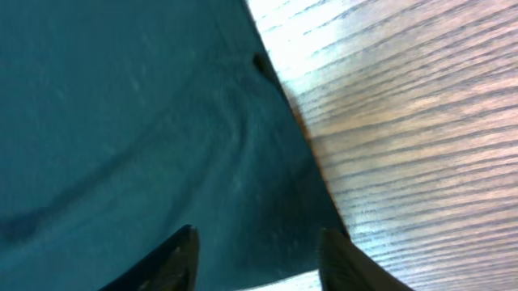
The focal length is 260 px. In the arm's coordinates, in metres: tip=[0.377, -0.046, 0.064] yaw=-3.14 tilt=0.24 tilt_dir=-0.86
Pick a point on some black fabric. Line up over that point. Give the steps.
Black fabric: pixel (154, 145)
Spot straight below the gripper: (275, 172)
Error right in the image ≈ -0.082 m
Error up in the image ≈ 0.013 m
Image right, in the arm's axes = (cos(yaw), sin(yaw)) = (cos(-3.14), sin(-3.14)) = (-1.000, -0.002)
Image up, in the arm's axes = (-sin(yaw), cos(yaw)) = (0.002, -1.000)
Move = error right × image right + error up × image up = -0.082 × (-1.000, -0.002) + 0.013 × (0.002, -1.000) = (0.082, -0.013) m
Goal = tip + move = (0.377, -0.046) + (0.082, -0.013) = (0.459, -0.059) m
Length of the move = √(0.082² + (-0.013)²) = 0.083 m
Lined up to begin with (within 0.02 m)? 0.083 ≥ 0.02, so no
